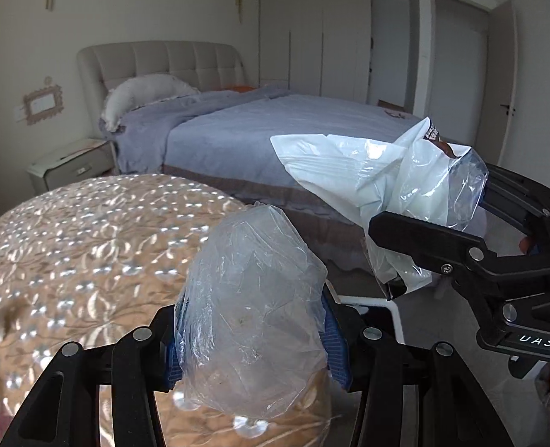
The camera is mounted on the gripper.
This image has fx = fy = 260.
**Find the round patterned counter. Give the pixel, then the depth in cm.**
(x=89, y=237), 31.2cm

